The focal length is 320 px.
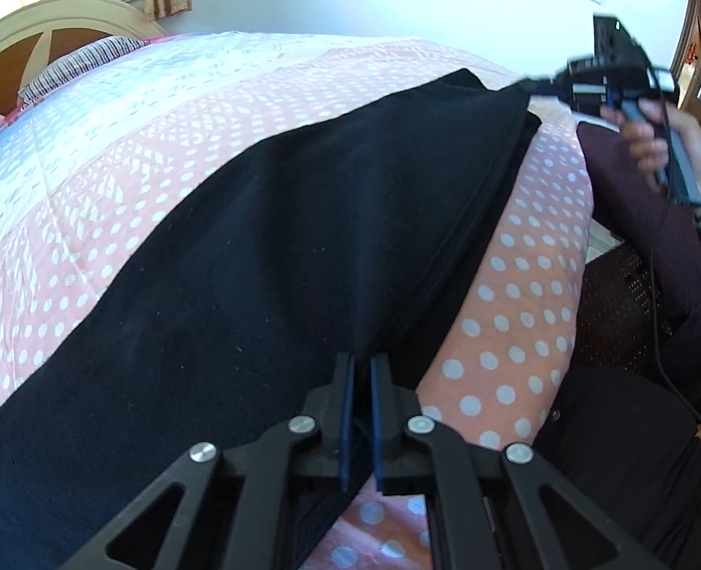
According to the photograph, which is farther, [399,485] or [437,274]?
[437,274]

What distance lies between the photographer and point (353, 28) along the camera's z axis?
1.23 m

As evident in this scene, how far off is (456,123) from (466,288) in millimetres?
150

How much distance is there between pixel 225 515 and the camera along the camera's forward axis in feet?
0.19

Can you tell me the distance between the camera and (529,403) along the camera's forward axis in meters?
0.13

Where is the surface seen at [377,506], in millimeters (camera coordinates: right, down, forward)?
(10, 86, 102)

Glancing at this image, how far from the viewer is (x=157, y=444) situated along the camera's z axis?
0.10 meters

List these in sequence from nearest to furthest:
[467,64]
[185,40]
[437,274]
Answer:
[437,274], [467,64], [185,40]

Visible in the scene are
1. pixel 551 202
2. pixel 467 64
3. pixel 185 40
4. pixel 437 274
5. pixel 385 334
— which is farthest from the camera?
pixel 185 40

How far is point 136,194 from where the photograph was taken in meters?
0.20

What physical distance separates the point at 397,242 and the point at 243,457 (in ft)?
0.39

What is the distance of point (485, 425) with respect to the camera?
123 mm

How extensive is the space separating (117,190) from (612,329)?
2.146ft

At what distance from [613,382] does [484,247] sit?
0.16 m

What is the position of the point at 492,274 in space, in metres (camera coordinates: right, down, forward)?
(0.082, -0.006, 0.173)

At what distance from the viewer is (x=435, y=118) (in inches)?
8.93

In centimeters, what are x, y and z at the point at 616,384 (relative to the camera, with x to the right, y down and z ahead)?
(20.4, 7.8, 17.4)

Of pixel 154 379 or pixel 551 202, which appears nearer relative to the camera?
pixel 154 379

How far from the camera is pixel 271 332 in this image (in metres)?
0.13

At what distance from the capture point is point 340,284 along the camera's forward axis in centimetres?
14.3

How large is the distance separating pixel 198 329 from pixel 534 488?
134 millimetres

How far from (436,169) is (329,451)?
0.580ft

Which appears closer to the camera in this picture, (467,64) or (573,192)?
(573,192)
